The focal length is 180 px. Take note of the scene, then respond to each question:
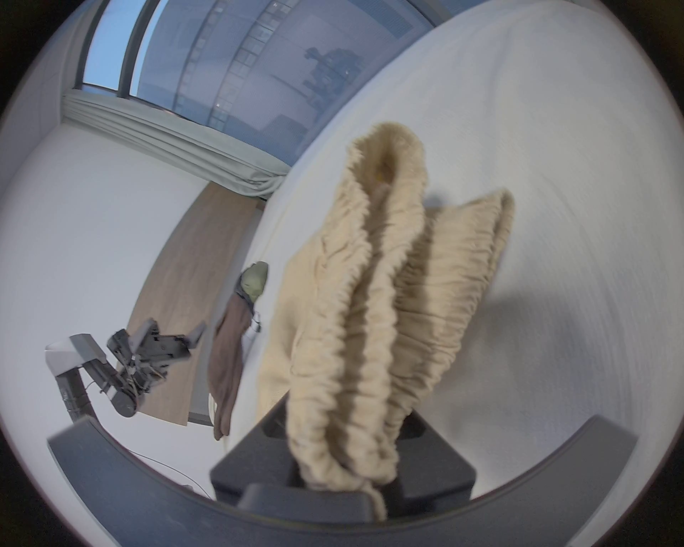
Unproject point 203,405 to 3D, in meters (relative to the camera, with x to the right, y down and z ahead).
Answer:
(-0.652, 0.618, 0.630)

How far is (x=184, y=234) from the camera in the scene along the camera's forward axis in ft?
2.816

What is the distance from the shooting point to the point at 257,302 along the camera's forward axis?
48.8 centimetres

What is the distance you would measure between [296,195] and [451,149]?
493mm

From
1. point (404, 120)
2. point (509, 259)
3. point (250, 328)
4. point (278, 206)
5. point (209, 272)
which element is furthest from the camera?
point (209, 272)

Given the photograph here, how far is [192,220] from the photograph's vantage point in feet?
2.991

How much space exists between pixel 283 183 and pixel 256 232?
35.4cm

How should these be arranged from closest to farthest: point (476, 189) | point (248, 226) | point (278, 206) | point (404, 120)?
1. point (476, 189)
2. point (404, 120)
3. point (278, 206)
4. point (248, 226)

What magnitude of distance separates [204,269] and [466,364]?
3.755ft

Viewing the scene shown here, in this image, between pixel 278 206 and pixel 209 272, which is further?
pixel 209 272

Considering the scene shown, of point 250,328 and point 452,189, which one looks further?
point 250,328

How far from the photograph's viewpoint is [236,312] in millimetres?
461

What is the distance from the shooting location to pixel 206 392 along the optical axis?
66.9cm

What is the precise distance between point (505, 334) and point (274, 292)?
0.383 m

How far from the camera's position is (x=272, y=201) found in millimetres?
1114

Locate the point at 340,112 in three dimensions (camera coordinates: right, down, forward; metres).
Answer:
(-0.003, -0.826, 0.757)

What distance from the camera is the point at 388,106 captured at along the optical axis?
275 millimetres

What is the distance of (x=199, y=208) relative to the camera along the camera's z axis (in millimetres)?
960

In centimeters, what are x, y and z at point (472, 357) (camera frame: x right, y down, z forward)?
(6.8, 4.3, 7.8)

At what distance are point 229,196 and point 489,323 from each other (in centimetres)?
146.1

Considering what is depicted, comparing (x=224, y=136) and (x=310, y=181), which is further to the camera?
(x=224, y=136)

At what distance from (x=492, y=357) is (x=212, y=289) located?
1108 mm

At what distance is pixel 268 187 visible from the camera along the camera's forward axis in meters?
1.149
